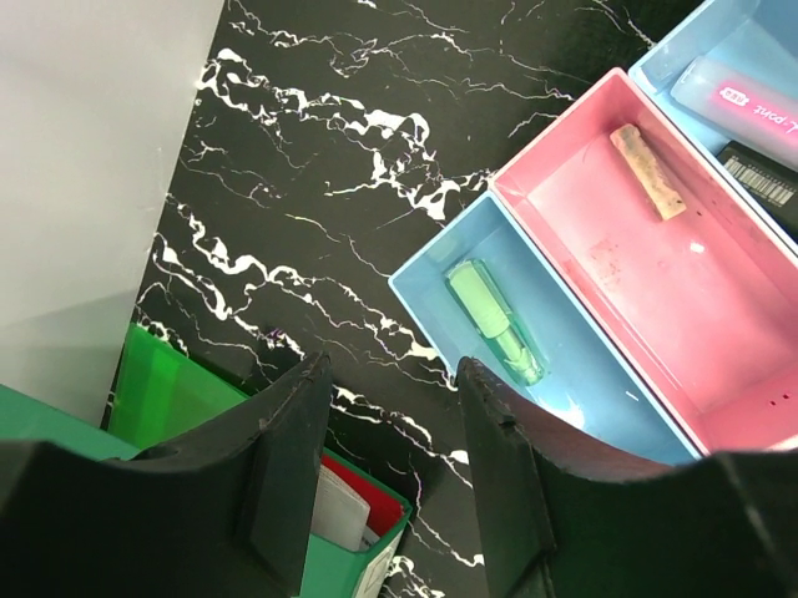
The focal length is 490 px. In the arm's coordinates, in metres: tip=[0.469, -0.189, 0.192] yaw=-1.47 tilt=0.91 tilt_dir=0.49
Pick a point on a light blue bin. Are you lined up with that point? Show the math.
Light blue bin: pixel (589, 386)
Going straight down, the gripper lands at: (513, 325)
Gap right in the image ≈ 0.043 m
Gap up in the image ≈ -0.036 m
Image right, in the arm's axes = (cos(yaw), sin(yaw)) = (cos(-1.47), sin(-1.47)) = (0.101, -0.995)
Image up, in the arm's axes = (-sin(yaw), cos(yaw)) = (0.995, 0.101)
Move = gap right × image right + gap up × image up = 0.043 × (0.101, -0.995) + (-0.036) × (0.995, 0.101) = (-0.031, -0.046) m
New position = tip + move = (0.469, -0.189) + (-0.031, -0.046) = (0.438, -0.235) m
Length of the move = √((-0.031)² + (-0.046)²) = 0.055 m
Lined up (within 0.02 m)? 0.055 ≥ 0.02, so no
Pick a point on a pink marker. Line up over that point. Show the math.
Pink marker: pixel (757, 117)
Going straight down, the gripper lands at: (513, 325)
Gap right in the image ≈ 0.116 m
Gap up in the image ≈ 0.107 m
Image right, in the arm's axes = (cos(yaw), sin(yaw)) = (cos(-1.47), sin(-1.47)) = (0.101, -0.995)
Image up, in the arm's axes = (-sin(yaw), cos(yaw)) = (0.995, 0.101)
Move = gap right × image right + gap up × image up = 0.116 × (0.101, -0.995) + 0.107 × (0.995, 0.101) = (0.118, -0.105) m
New position = tip + move = (0.469, -0.189) + (0.118, -0.105) = (0.587, -0.294) m
Length of the move = √(0.118² + (-0.105)²) = 0.158 m
Already lined up (within 0.02 m)? 0.158 ≥ 0.02, so no
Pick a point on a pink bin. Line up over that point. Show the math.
Pink bin: pixel (693, 292)
Going straight down, the gripper lands at: (513, 325)
Gap right in the image ≈ 0.096 m
Gap up in the image ≈ 0.021 m
Image right, in the arm's axes = (cos(yaw), sin(yaw)) = (cos(-1.47), sin(-1.47)) = (0.101, -0.995)
Image up, in the arm's axes = (-sin(yaw), cos(yaw)) = (0.995, 0.101)
Move = gap right × image right + gap up × image up = 0.096 × (0.101, -0.995) + 0.021 × (0.995, 0.101) = (0.031, -0.093) m
New position = tip + move = (0.469, -0.189) + (0.031, -0.093) = (0.500, -0.282) m
Length of the move = √(0.031² + (-0.093)²) = 0.098 m
Already lined up (within 0.02 m)? 0.098 ≥ 0.02, so no
